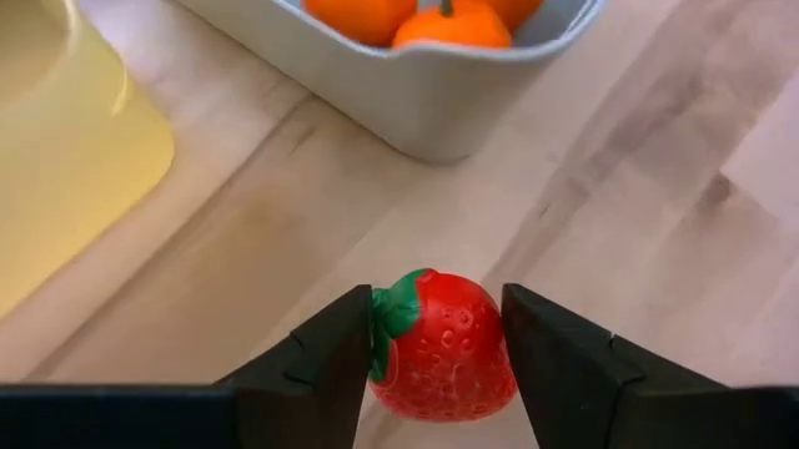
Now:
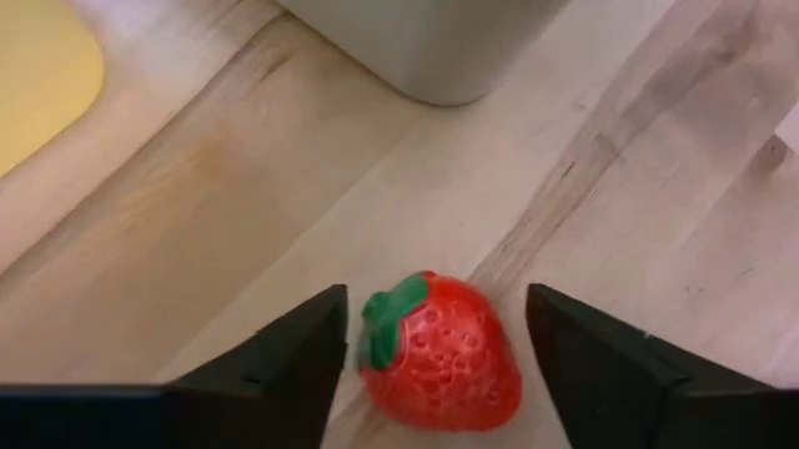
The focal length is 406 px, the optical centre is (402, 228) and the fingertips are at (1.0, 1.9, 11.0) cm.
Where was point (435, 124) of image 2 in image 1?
[433, 177]
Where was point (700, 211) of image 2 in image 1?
[659, 239]
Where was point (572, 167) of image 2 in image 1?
[548, 208]
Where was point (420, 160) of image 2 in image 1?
[422, 207]
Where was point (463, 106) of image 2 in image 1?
[456, 162]
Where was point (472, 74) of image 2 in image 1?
[461, 135]
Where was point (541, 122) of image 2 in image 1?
[520, 172]
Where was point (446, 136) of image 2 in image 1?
[442, 186]
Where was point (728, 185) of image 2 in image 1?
[682, 216]
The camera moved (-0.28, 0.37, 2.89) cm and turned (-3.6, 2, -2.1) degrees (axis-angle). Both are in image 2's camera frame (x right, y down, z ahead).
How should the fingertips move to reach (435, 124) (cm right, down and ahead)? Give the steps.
Match in image 1: (433, 177)
Lens distortion: small
Without the rotation = (433, 177) rotated by (3.6, -2, 2.1) degrees = (421, 152)
Disparity in y = 152 − 124 = 28 px
Pixels from centre = 152 − 228 = -76 px
Depth = (focal length × move down − pixels from centre × move ahead) / disparity = (406 × 0.37 − (-76) × 2.89) / 28 = (150.22 − (-219.64)) / 28 = 369.86 / 28 = 13.2 cm
Right of the camera = (x − centre x) × depth / focal length = (435 − 402) × 13.2 / 406 = 1.1 cm
Down from the camera = (y − centre y) × depth / focal length = (124 − 228) × 13.2 / 406 = -3.4 cm
From the fingertips = (right, down, depth) − fingertips = (1.1, -3.4, 13.2) − (1.0, 1.9, 11.0) = (0.1, -5.3, 2.2) cm
Between the fingers? no
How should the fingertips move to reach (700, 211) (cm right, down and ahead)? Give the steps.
Match in image 1: (659, 239)
Lens distortion: small
Without the rotation = (659, 239) rotated by (3.6, -2, 2.1) degrees = (639, 222)
Disparity in x = 639 − 700 = -61 px
Pixels from centre = 639 − 402 = 237 px
Depth = (focal length × move right − pixels from centre × move ahead) / disparity = (406 × (-0.28) − 237 × 2.89) / (-61) = (-113.68 − 684.93) / (-61) = -798.61 / (-61) = 13.1 cm
Right of the camera ≈ 9.8 cm
Down from the camera ≈ -0.6 cm
From the fingertips = (right, down, depth) − fingertips = (9.8, -0.6, 13.1) − (1.0, 1.9, 11.0) = (8.8, -2.5, 2.1) cm
Between the fingers? no
